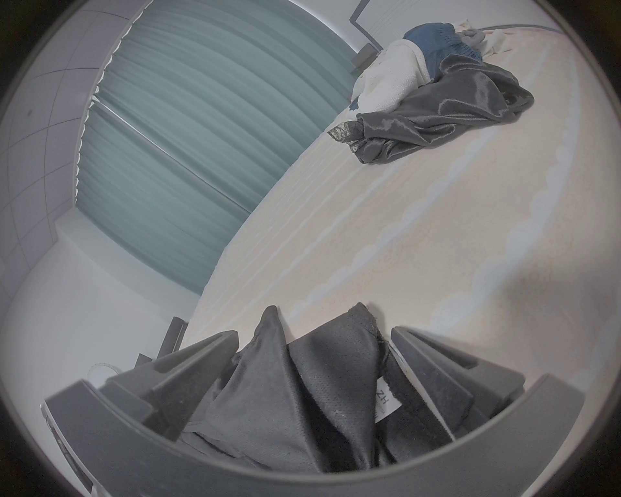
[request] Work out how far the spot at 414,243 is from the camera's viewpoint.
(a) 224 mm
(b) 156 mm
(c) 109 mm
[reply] c
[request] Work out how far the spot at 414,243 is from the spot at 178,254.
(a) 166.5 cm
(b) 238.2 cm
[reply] b
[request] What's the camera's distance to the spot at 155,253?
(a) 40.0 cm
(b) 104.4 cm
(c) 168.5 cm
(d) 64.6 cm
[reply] c
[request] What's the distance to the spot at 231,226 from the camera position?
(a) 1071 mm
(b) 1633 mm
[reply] b
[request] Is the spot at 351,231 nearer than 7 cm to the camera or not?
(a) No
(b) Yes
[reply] a
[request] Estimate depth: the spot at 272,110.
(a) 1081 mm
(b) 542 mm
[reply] a
